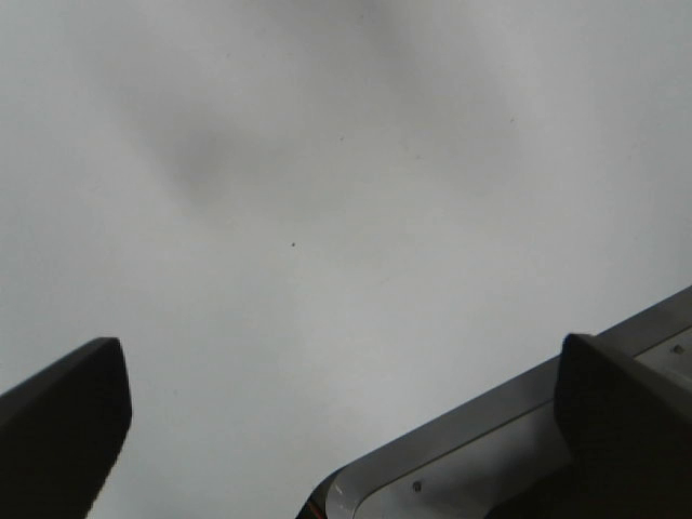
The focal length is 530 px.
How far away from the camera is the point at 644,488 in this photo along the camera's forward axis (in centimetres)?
9.1

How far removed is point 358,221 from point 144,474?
0.172 metres

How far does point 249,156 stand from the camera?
0.247 metres

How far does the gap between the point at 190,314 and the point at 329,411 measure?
0.294 ft

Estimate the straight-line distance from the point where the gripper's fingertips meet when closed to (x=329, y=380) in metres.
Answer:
0.166

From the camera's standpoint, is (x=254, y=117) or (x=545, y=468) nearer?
(x=254, y=117)

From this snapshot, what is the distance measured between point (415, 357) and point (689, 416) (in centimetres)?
20.4

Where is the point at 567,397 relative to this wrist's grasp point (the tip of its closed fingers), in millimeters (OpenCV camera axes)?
(49, 3, -4)

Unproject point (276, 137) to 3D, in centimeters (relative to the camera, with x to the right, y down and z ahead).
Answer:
(-3.1, -4.5, 24.6)

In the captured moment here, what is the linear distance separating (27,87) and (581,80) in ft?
0.830

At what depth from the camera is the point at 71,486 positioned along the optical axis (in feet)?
0.319

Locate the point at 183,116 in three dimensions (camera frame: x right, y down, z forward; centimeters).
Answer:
(-7.2, -5.4, 23.9)

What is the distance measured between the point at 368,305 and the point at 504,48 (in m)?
0.140

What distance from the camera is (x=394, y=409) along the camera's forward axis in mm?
291

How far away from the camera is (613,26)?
25.7 cm

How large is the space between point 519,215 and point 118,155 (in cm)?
19.6

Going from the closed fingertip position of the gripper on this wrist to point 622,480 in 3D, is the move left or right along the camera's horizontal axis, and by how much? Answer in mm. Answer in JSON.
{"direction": "right", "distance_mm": 51}

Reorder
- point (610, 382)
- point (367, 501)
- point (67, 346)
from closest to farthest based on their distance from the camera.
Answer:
point (610, 382) → point (67, 346) → point (367, 501)

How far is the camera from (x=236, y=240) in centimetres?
25.6

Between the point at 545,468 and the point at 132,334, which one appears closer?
the point at 132,334

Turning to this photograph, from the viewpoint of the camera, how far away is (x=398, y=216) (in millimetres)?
262

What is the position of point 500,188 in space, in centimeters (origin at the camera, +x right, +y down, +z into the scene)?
(7.8, -2.4, 26.8)

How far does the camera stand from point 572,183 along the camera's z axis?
0.275m

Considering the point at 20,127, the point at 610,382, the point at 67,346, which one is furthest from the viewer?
the point at 67,346

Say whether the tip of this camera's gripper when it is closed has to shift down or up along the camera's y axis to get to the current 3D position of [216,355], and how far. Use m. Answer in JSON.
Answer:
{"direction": "down", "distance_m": 0.028}

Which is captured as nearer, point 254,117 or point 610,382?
point 610,382

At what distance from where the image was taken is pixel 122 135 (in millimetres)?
238
